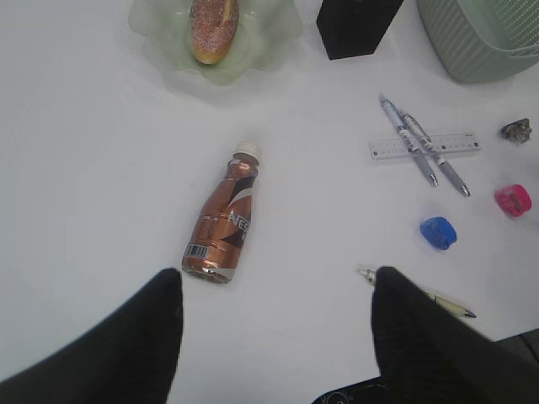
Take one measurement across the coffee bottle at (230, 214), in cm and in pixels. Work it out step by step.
Actual size ≈ 5.4 cm
Edges: (204, 205), (250, 221)
Size in the image = √((250 - 204)² + (221 - 205)²) = 49 px
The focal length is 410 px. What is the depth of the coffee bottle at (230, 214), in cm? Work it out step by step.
Distance from the camera = focal length × actual size / size in the image = 410 × 5.4 / 49 = 45.2 cm
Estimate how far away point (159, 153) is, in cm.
51.7
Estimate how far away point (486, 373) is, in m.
0.07
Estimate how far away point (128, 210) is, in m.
0.49
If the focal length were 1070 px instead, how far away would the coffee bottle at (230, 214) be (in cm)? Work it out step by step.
Distance from the camera = focal length × actual size / size in the image = 1070 × 5.4 / 49 = 117.9 cm
